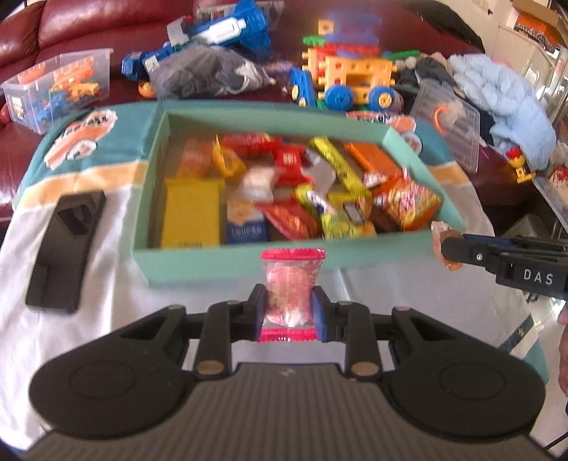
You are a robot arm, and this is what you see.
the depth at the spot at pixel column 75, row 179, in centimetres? 28.3
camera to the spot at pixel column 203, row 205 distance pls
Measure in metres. 0.266
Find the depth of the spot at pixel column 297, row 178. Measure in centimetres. 34.0
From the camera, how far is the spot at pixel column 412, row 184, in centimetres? 31.1
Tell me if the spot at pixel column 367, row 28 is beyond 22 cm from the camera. Yes
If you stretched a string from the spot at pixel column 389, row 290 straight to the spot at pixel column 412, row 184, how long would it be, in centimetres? 13.9
